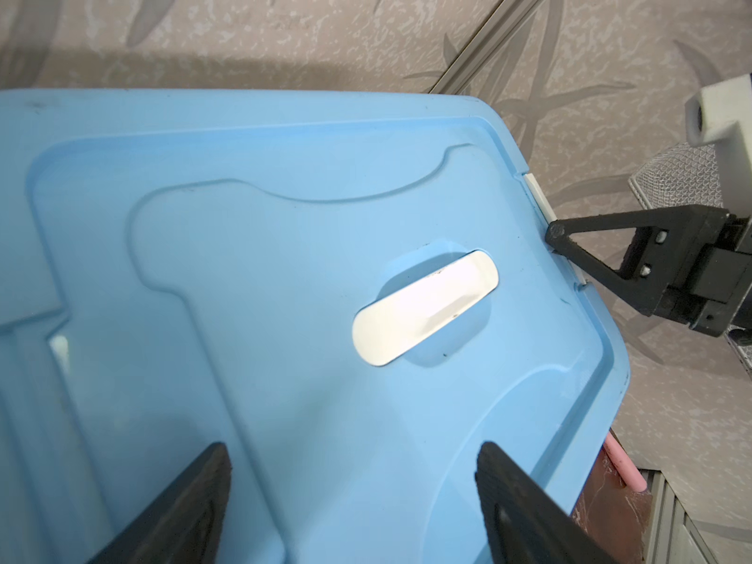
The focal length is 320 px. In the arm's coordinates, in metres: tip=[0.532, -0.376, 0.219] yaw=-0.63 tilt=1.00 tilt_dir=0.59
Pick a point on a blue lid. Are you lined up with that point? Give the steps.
Blue lid: at (246, 293)
Where the gripper would land if lowered straight down: (322, 461)
Gap right in the image ≈ -0.033 m
Gap up in the image ≈ 0.052 m
Image right, in the arm's axes = (cos(yaw), sin(yaw)) = (cos(-0.63), sin(-0.63)) = (0.808, -0.589)
Image up, in the arm's axes = (-sin(yaw), cos(yaw)) = (0.589, 0.808)
Move = gap right × image right + gap up × image up = -0.033 × (0.808, -0.589) + 0.052 × (0.589, 0.808) = (0.004, 0.061) m
Goal = tip + move = (0.532, -0.376) + (0.004, 0.061) = (0.536, -0.315) m
Distance to move = √(0.004² + 0.061²) = 0.061 m
Lined up (within 0.02 m)? 0.061 ≥ 0.02, so no
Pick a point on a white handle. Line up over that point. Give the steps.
White handle: at (426, 308)
Where the gripper would land if lowered straight down: (322, 461)
Gap right in the image ≈ 0.052 m
Gap up in the image ≈ 0.060 m
Image right, in the arm's axes = (cos(yaw), sin(yaw)) = (cos(-0.63), sin(-0.63)) = (0.808, -0.589)
Image up, in the arm's axes = (-sin(yaw), cos(yaw)) = (0.589, 0.808)
Move = gap right × image right + gap up × image up = 0.052 × (0.808, -0.589) + 0.060 × (0.589, 0.808) = (0.077, 0.018) m
Goal = tip + move = (0.532, -0.376) + (0.077, 0.018) = (0.609, -0.358) m
Distance to move = √(0.077² + 0.018²) = 0.079 m
Already lined up (within 0.02 m)? 0.079 ≥ 0.02, so no
